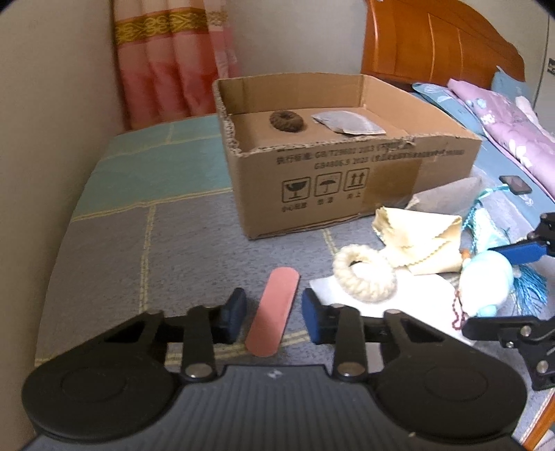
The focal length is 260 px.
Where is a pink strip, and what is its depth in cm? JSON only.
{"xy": [272, 312], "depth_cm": 16.2}
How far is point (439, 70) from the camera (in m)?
0.90
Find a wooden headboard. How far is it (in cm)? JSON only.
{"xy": [433, 38], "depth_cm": 79.2}
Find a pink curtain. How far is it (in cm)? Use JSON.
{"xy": [173, 59], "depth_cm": 49.1}
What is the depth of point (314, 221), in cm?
20.5
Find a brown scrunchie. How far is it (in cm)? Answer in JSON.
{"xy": [287, 120], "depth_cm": 30.3}
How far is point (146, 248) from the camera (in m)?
0.20
